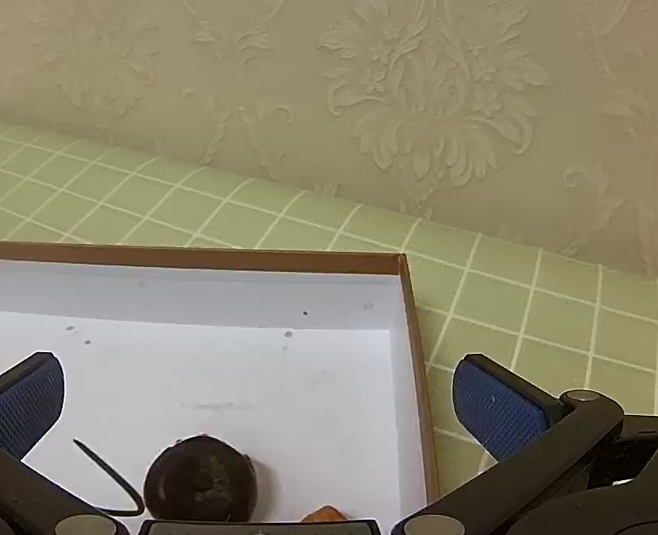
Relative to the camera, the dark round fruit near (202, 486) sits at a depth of 192mm.
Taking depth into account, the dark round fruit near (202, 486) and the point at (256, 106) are 272mm apart.
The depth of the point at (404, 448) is 223mm.
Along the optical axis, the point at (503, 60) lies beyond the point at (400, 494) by 92mm.
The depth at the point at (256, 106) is 391mm.
